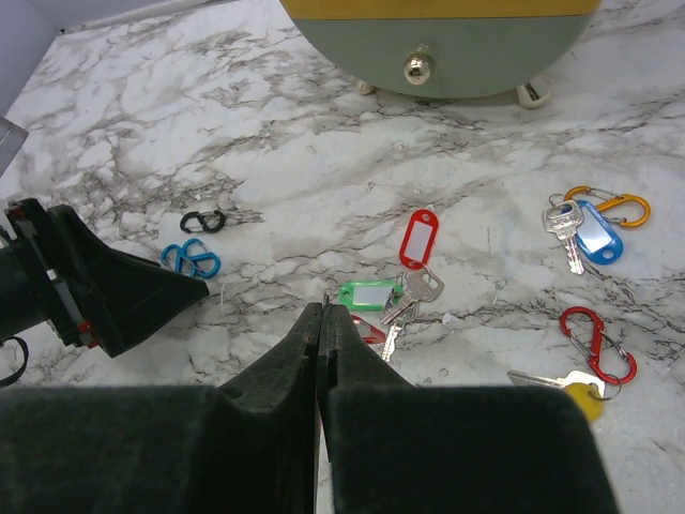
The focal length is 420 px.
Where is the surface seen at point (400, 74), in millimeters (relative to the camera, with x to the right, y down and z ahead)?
(45, -149, 339)

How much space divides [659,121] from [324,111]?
0.28m

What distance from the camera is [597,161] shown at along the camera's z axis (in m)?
0.30

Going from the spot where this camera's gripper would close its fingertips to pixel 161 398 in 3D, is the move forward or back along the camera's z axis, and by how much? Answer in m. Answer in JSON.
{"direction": "back", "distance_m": 0.116}

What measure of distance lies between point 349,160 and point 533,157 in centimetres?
15.3

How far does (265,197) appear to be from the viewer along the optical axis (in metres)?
0.40

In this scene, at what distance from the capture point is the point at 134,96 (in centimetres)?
55.0

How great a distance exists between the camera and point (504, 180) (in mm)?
319

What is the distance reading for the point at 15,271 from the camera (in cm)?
25.4

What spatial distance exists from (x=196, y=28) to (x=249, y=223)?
352 mm

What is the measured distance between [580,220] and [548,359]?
96 mm

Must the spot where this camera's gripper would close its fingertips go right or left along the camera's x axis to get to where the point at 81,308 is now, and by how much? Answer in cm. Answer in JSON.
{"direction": "left", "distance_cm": 15.7}

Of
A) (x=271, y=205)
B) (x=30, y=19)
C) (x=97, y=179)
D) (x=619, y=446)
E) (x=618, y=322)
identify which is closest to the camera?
(x=619, y=446)

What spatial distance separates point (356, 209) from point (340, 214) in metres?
0.01

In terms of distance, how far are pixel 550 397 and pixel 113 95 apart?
672mm

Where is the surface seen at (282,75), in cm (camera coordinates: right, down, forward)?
(-6.9, -20.2, 46.3)

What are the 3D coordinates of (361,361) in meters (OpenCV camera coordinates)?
(0.004, 0.022, 0.091)

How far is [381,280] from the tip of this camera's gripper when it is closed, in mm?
175

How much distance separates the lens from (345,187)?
36.9cm

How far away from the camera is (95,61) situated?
2.066ft

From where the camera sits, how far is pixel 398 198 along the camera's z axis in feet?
1.13

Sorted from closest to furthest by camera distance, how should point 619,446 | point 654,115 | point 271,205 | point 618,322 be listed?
point 619,446 → point 618,322 → point 654,115 → point 271,205

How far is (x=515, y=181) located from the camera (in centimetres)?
31.6

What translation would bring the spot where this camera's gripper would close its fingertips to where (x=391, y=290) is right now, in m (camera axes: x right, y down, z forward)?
(0.041, 0.005, 0.161)

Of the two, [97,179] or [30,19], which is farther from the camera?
[30,19]

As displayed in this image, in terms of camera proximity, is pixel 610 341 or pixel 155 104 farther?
pixel 155 104
